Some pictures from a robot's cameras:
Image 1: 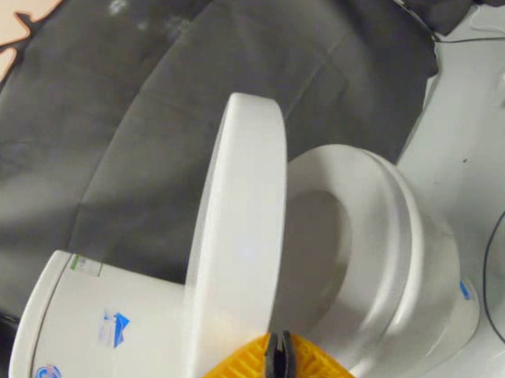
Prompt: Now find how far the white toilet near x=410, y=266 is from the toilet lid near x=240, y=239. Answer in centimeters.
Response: 12.3cm

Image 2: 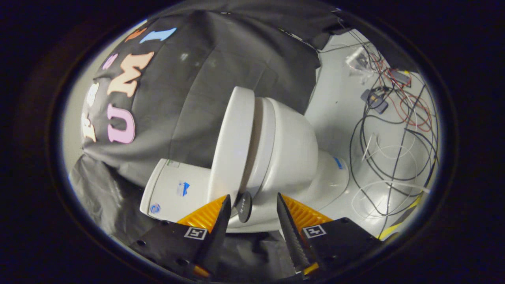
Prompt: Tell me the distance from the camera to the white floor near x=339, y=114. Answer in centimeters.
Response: 47.0cm

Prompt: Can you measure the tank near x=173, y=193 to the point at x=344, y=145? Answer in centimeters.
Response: 70.0cm

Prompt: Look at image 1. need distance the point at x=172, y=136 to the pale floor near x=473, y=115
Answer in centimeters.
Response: 71.3cm

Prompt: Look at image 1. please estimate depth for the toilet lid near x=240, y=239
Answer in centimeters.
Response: 13.5cm

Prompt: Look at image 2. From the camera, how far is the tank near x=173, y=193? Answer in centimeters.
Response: 40.1cm

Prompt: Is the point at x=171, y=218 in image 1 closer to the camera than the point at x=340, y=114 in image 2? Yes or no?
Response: no

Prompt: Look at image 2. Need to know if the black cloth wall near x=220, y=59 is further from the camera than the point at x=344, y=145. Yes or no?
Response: yes

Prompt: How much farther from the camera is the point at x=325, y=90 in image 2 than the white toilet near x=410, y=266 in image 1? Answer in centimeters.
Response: 39.2cm

